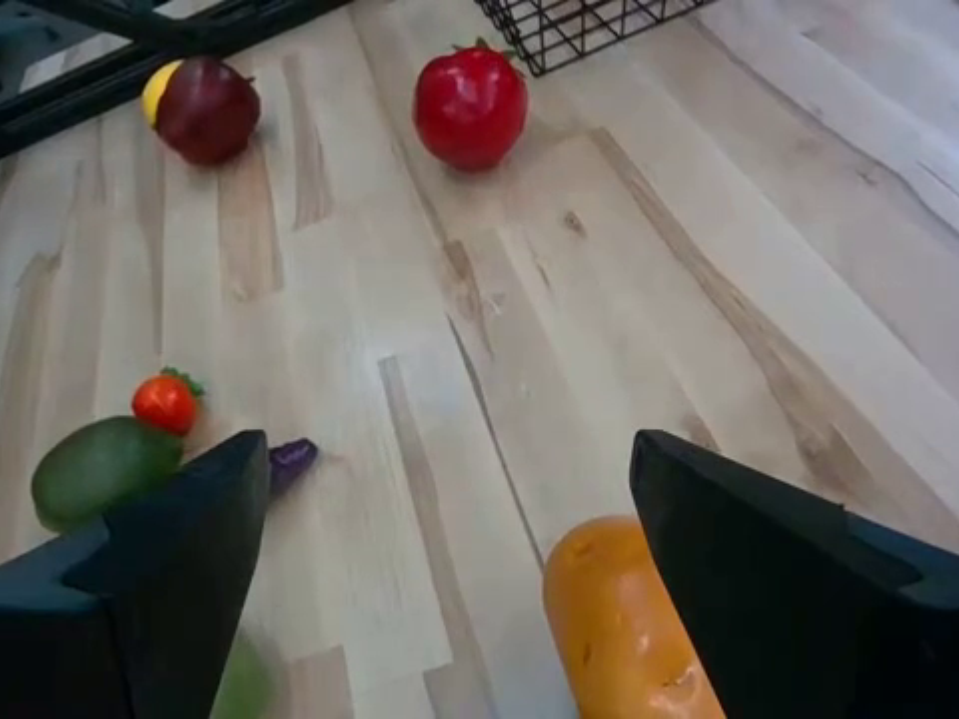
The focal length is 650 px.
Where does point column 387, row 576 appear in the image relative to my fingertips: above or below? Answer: below
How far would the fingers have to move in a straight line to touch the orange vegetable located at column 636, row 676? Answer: 4.6 in
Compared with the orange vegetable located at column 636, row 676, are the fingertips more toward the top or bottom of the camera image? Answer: top
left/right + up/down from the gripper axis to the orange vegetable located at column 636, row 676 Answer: right: 2.2 in, then down: 3.7 in
